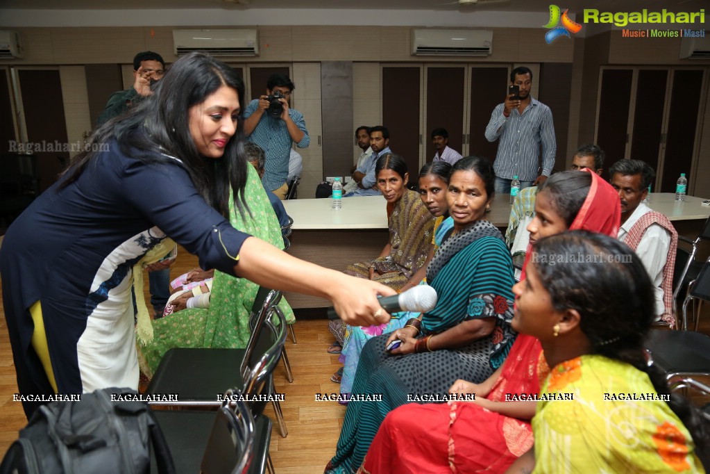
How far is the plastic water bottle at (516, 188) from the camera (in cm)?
373.0
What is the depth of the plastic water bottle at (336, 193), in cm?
342.6
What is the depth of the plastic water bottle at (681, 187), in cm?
366.8
